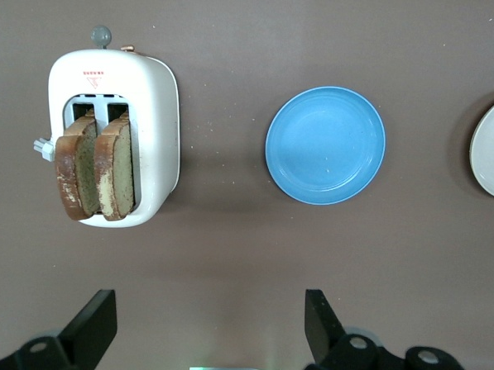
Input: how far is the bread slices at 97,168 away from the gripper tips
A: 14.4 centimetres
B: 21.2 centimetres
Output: B
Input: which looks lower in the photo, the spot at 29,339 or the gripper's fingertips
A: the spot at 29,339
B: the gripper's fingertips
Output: A
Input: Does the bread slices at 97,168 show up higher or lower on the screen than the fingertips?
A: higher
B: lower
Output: A
